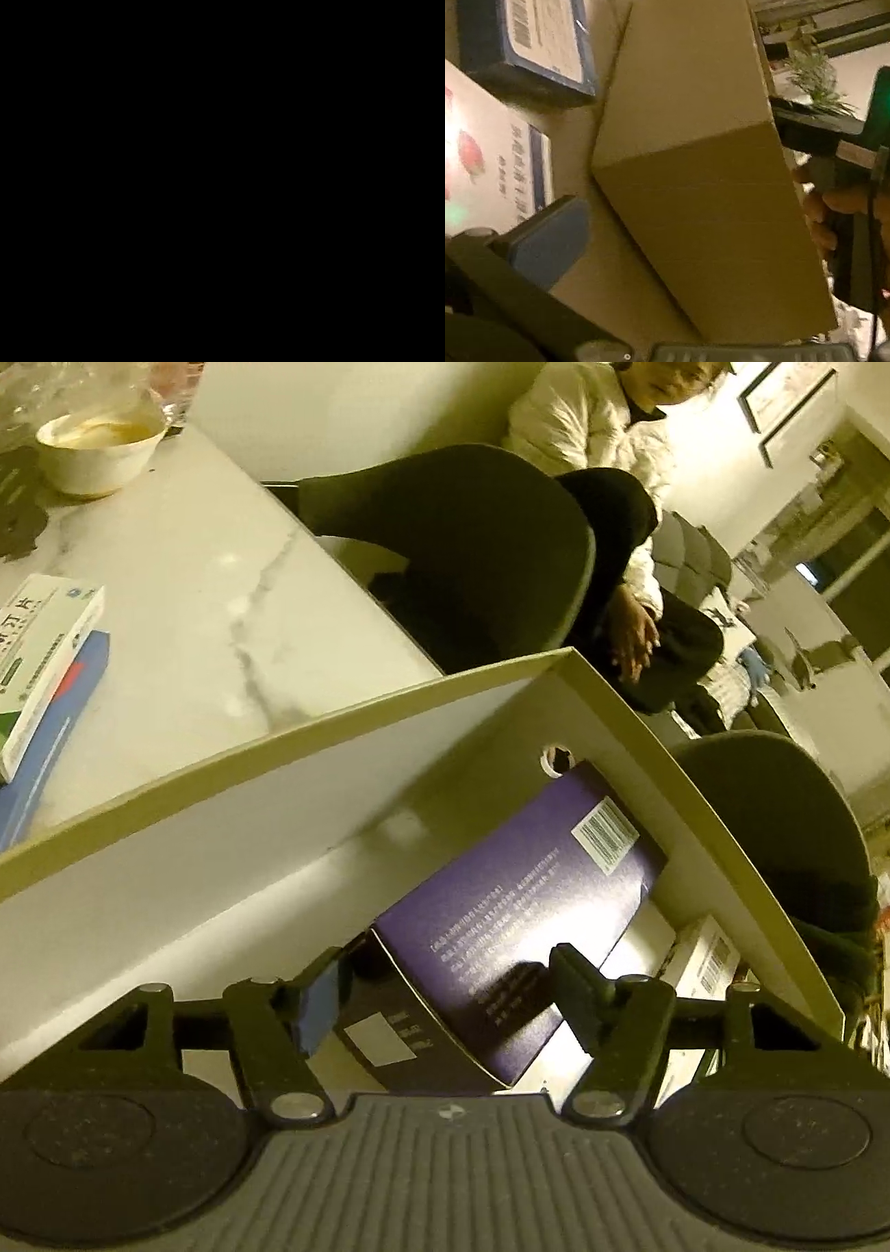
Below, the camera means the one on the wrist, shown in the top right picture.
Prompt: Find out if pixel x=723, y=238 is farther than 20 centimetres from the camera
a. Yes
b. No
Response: a. Yes

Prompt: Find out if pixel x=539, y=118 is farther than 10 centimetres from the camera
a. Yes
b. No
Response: a. Yes

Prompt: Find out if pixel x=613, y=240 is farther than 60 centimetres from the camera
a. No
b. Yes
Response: a. No

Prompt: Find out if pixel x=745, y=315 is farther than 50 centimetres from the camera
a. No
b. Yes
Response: a. No

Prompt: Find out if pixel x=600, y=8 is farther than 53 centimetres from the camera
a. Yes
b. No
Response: b. No

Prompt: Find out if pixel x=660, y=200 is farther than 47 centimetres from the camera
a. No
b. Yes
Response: a. No

